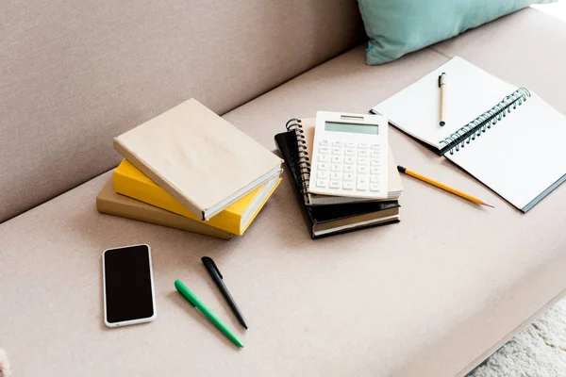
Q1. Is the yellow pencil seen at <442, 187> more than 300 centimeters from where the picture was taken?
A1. nope

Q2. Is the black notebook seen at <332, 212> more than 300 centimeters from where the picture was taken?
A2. nope

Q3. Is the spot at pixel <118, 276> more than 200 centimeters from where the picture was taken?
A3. nope

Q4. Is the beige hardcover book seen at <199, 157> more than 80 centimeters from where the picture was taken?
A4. yep

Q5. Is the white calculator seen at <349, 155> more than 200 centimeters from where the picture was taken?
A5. nope

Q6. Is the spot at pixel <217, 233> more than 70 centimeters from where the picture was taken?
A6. yep

